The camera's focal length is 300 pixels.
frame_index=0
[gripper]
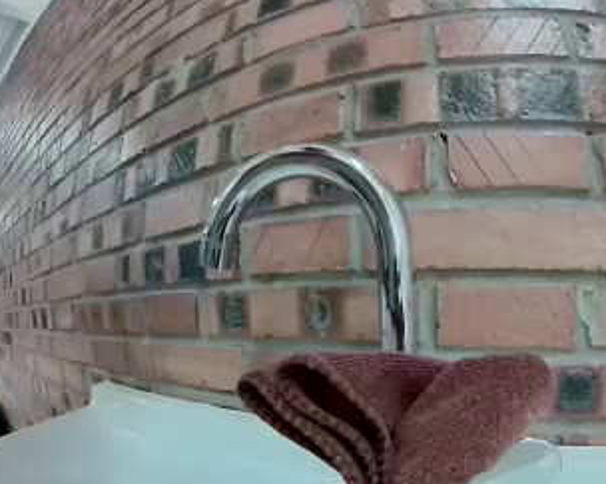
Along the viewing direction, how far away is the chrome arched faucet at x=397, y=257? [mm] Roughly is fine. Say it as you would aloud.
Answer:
one hundred sixty-three millimetres
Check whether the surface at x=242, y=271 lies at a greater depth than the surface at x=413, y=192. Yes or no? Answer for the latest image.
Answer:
yes
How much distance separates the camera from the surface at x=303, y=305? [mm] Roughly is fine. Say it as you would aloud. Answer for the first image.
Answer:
two hundred seventy-eight millimetres
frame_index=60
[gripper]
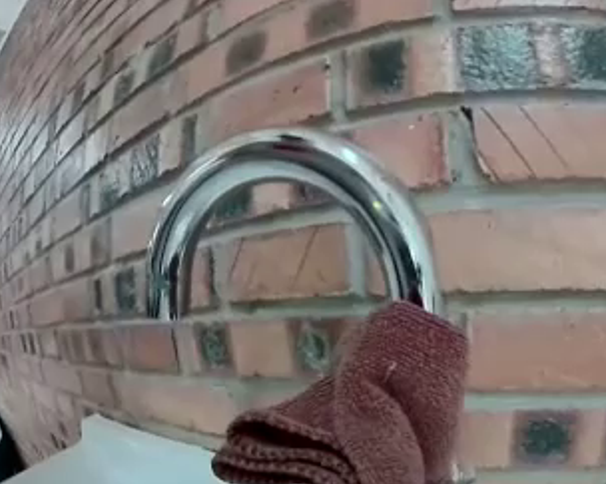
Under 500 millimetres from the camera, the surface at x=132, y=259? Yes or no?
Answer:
yes
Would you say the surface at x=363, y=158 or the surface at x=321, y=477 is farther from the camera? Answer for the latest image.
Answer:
the surface at x=363, y=158
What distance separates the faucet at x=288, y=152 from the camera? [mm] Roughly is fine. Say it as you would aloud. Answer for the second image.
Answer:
one hundred twenty millimetres
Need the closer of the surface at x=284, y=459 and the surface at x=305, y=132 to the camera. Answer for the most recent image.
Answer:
the surface at x=284, y=459
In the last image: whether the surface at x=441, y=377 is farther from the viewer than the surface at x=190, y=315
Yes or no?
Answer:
no
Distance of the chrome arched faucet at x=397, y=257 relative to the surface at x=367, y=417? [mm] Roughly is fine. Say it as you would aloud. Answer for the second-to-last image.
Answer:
one hundred five millimetres
